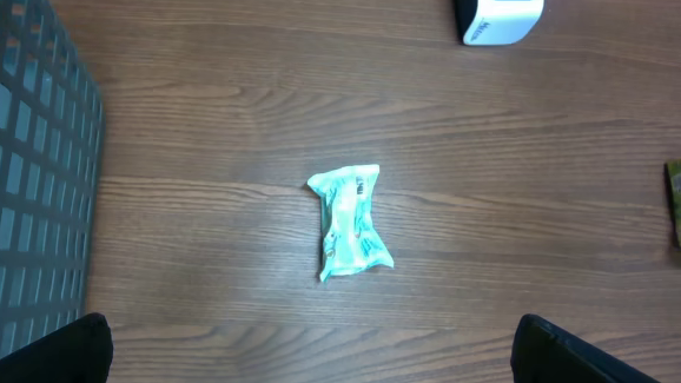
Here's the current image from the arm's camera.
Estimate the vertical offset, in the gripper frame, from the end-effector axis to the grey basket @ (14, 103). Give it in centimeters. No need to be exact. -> 2 up
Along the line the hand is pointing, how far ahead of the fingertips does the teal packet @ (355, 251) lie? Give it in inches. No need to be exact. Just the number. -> 11
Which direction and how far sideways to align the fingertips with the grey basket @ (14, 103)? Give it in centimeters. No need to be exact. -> 19 to the left
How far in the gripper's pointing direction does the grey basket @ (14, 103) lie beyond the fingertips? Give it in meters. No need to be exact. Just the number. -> 0.18
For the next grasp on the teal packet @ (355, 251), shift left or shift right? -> right
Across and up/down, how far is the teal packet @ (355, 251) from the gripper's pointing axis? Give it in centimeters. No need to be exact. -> 5 to the right / 17 down
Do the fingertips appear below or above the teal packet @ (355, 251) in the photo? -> below
